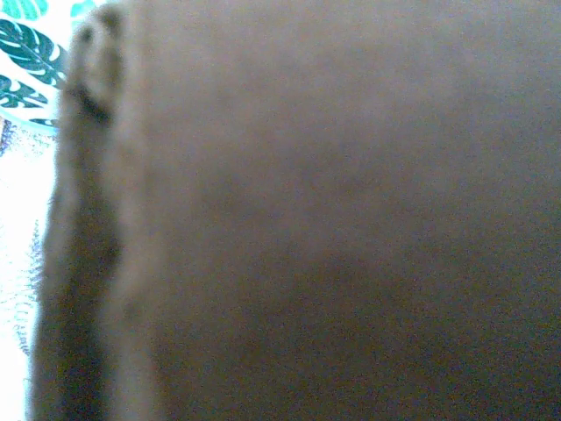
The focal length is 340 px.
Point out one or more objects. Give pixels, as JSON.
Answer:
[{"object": "cardboard", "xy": [351, 220]}]

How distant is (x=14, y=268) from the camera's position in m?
0.160

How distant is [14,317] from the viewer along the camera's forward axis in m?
0.154

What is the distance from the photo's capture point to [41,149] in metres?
0.175

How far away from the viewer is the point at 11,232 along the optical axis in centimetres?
16.5

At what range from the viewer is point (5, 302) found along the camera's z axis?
0.513ft
